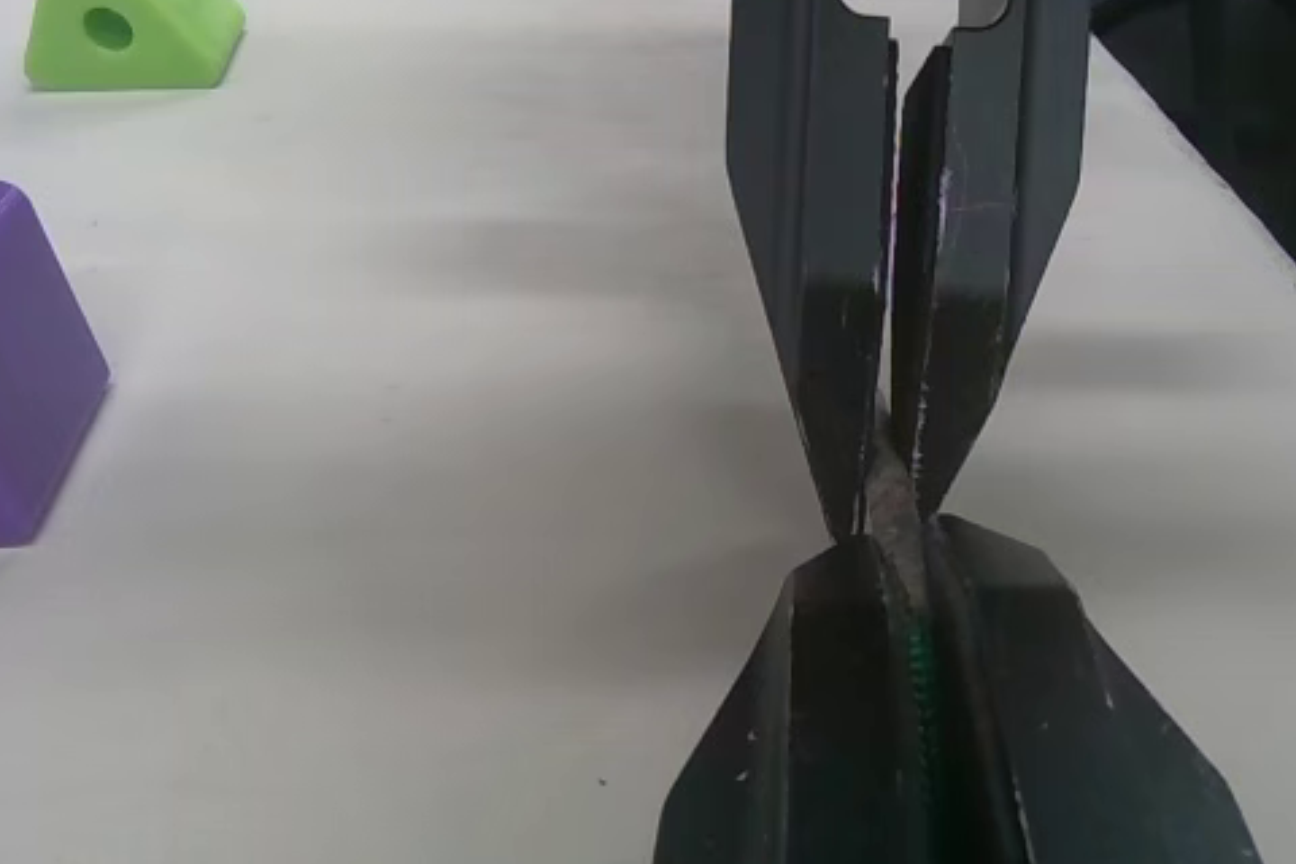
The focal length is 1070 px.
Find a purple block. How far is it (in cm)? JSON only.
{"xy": [28, 371], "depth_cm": 11.6}
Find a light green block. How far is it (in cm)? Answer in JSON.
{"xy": [136, 14], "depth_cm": 19.2}
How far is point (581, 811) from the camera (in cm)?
9.6
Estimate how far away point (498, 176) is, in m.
0.184
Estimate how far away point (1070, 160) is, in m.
0.102
